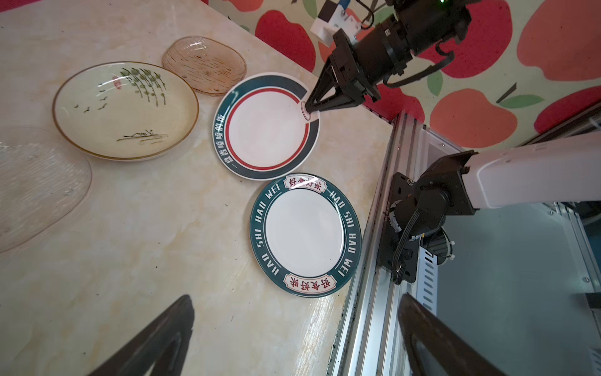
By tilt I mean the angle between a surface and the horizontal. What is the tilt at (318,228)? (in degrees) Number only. 1
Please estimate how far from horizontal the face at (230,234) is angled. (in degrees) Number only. 0
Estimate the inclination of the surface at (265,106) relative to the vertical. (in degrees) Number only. 63
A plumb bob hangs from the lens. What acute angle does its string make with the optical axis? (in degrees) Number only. 32
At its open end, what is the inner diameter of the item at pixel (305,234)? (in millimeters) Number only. 164
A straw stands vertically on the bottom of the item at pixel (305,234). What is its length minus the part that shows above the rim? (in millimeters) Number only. 12
